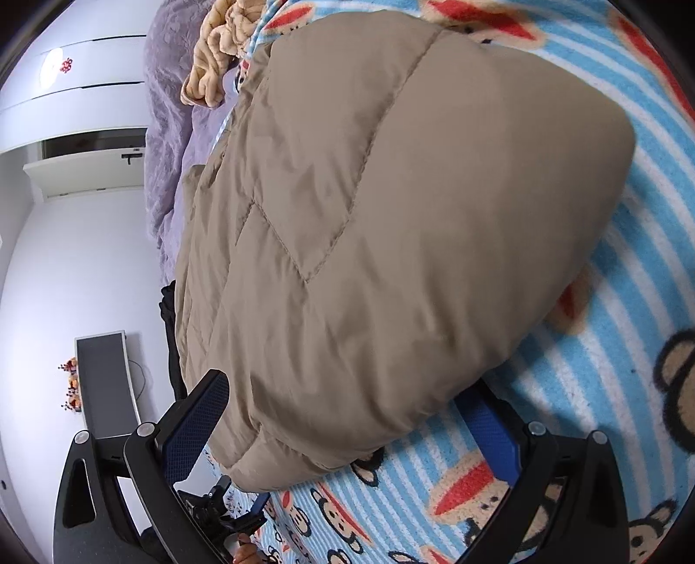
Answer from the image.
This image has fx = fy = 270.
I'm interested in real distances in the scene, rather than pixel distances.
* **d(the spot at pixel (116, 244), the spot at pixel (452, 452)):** 261 centimetres
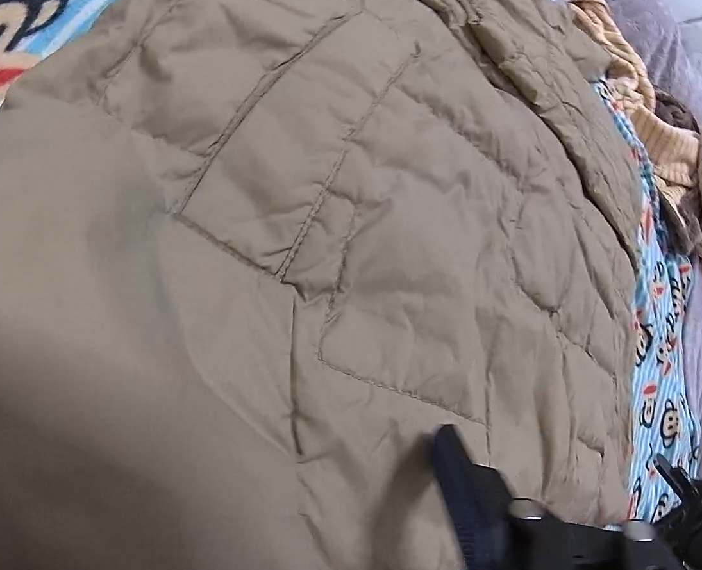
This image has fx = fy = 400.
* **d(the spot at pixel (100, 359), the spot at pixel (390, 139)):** 13 centimetres
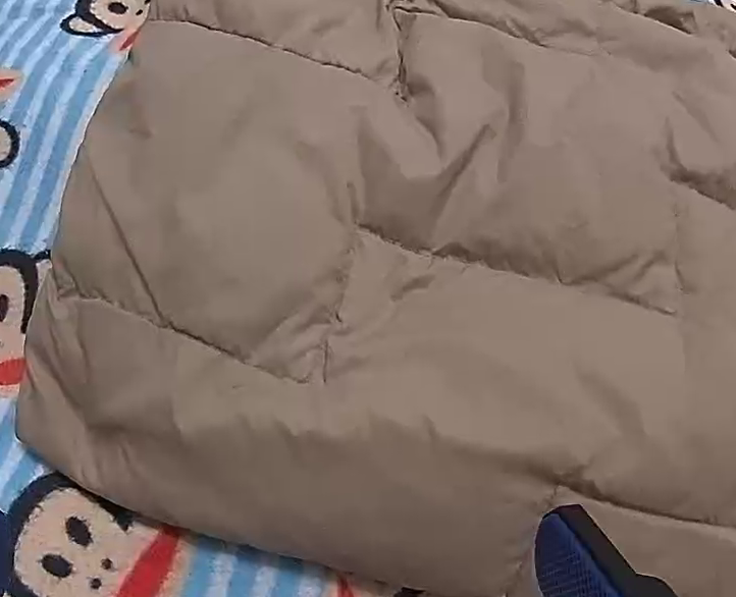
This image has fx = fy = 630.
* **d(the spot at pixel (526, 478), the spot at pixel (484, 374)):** 3 centimetres
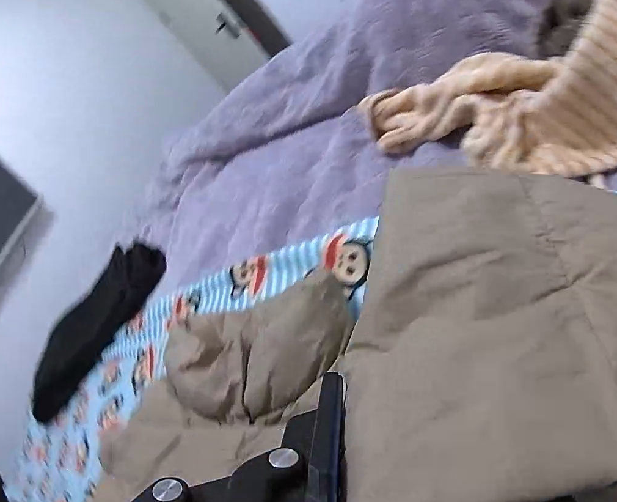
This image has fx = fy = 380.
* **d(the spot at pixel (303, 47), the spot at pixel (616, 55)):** 65 centimetres
